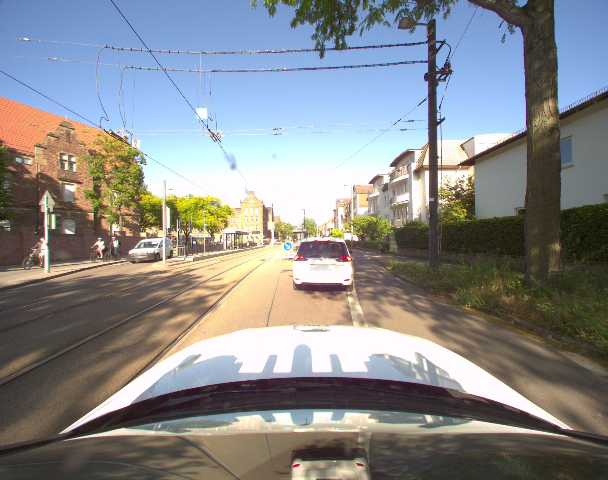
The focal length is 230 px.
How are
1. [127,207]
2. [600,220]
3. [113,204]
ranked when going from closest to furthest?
[600,220] < [113,204] < [127,207]

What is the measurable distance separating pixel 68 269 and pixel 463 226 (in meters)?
21.3

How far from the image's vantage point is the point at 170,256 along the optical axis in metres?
19.8

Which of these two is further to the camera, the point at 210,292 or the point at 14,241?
the point at 14,241

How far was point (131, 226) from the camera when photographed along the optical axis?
37487 mm

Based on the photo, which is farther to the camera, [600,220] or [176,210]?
[176,210]

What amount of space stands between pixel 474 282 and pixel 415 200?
20915mm

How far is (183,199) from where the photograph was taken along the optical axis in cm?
5876

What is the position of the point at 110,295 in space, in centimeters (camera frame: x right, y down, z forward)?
(-599, 171, 688)

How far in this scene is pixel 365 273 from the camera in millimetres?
10595

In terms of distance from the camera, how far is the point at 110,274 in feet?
36.9

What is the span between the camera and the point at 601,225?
6.09 m

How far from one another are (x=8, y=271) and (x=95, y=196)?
2331 cm

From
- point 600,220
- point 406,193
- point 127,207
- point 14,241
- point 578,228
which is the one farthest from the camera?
point 127,207

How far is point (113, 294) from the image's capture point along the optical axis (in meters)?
6.99

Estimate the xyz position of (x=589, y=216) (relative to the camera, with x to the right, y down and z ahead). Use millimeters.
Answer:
(7832, -611, 6342)

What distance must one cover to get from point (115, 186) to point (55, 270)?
79.4ft

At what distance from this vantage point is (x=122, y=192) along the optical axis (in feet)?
101

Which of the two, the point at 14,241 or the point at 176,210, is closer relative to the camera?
the point at 14,241

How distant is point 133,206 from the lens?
1273 inches

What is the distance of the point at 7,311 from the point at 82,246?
19.3 m

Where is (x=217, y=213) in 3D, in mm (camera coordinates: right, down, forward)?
(-22773, -6140, 57072)

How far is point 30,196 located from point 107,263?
24.4m
